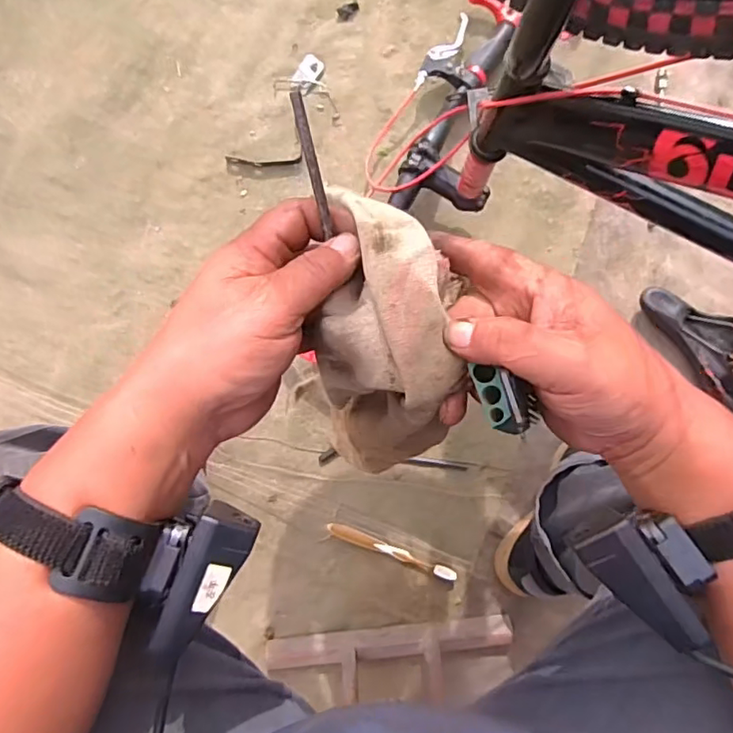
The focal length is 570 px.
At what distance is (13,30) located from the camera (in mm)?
755

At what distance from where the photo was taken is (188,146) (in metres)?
0.759

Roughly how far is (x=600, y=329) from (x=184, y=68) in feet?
2.433

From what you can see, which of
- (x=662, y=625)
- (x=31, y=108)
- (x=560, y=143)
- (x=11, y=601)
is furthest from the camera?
(x=31, y=108)

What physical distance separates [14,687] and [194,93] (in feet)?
2.420

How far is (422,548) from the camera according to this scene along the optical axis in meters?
0.772

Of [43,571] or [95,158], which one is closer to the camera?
[43,571]

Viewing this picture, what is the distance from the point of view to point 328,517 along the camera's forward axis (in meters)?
0.774

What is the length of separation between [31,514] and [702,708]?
371mm

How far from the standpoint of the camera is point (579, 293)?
0.908 feet

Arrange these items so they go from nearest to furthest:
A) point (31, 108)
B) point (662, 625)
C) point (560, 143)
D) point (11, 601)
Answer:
point (11, 601) < point (662, 625) < point (560, 143) < point (31, 108)

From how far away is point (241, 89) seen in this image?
0.772 metres

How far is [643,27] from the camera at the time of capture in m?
0.370

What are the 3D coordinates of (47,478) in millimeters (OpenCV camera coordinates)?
(-142, 50, 252)

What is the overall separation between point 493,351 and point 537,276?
0.168ft

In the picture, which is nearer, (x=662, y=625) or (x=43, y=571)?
(x=43, y=571)

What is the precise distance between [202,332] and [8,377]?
0.630 m

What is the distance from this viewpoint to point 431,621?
2.496 feet

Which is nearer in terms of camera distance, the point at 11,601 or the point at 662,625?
the point at 11,601

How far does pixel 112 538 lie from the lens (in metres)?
0.245

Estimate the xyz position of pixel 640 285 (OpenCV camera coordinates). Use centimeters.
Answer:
(38.7, -11.4, 80.2)

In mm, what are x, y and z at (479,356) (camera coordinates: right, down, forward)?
(53, -5, 268)

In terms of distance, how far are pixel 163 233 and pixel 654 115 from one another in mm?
588
